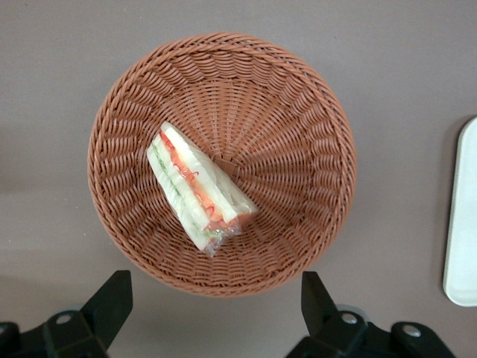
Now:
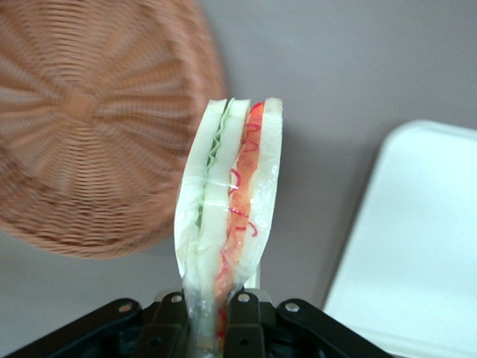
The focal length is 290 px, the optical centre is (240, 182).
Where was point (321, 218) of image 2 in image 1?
[421, 207]
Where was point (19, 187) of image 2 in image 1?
[179, 251]
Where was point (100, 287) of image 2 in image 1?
[246, 321]
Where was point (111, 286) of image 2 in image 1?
[255, 318]
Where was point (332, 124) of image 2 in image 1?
[414, 133]
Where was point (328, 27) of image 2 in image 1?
[395, 66]
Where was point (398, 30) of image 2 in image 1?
[447, 56]
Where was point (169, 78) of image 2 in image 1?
[289, 133]
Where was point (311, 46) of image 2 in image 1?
[386, 83]
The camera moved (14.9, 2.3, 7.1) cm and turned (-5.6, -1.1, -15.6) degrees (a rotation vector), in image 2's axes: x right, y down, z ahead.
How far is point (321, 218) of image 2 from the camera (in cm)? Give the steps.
Same point in image 1: (421, 207)
Lens distortion: small
Corrected for the turn = (421, 207) rotated by (5.6, 1.1, 15.6) degrees = (417, 228)
Shift in x = 417 - 321 = 96 px
Pixels from centre = 417 - 240 = 177 px
Depth = (focal length * move right - pixels from centre * move ahead) / shift = (290 * 14.9 - 177 * 7.1) / 96 = (4321 - 1256.7) / 96 = 3064.3 / 96 = 31.9 cm
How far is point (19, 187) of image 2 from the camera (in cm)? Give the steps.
Same point in image 1: (179, 251)
Lens distortion: small
Corrected for the turn = (179, 251) rotated by (5.6, 1.1, 15.6) degrees = (173, 204)
Shift in x = 173 - 19 = 154 px
Pixels from centre = 173 - 240 = -67 px
Depth = (focal length * move right - pixels from centre * move ahead) / shift = (290 * 14.9 - (-67) * 7.1) / 154 = (4321 - (-475.7)) / 154 = 4796.7 / 154 = 31.1 cm
